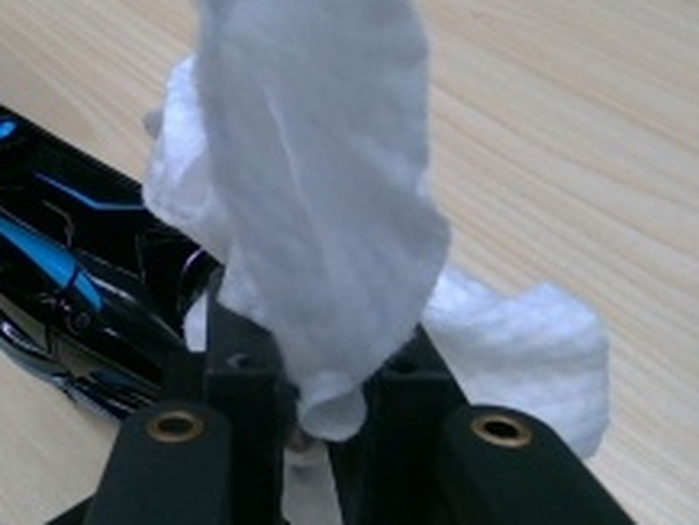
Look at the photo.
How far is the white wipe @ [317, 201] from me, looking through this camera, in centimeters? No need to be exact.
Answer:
~8cm
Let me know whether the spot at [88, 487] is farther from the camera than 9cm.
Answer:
yes
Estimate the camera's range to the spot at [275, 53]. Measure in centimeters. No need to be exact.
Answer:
~8cm
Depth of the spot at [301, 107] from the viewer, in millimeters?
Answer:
~83mm
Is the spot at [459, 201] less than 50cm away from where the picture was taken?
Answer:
yes
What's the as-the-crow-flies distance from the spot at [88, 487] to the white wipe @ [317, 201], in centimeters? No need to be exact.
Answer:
~11cm
